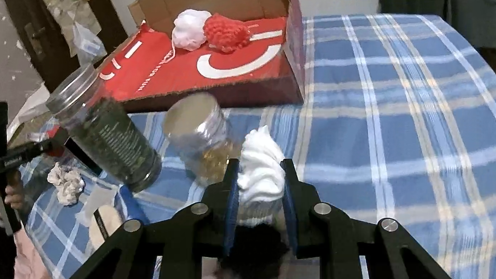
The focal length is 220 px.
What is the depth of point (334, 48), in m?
0.289
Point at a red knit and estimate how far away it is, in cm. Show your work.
Position in the image: (227, 35)
Edges: (220, 51), (231, 19)
Apparent size = √((231 - 220)² + (51 - 19)²) = 34 px
Actual size ≈ 5.4 cm
Depth = focal length × actual size / apparent size = 220 × 5.4 / 34 = 34.9 cm
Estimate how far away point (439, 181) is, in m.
0.121
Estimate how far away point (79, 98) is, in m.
0.129
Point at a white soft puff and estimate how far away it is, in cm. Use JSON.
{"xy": [187, 33], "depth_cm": 37.4}
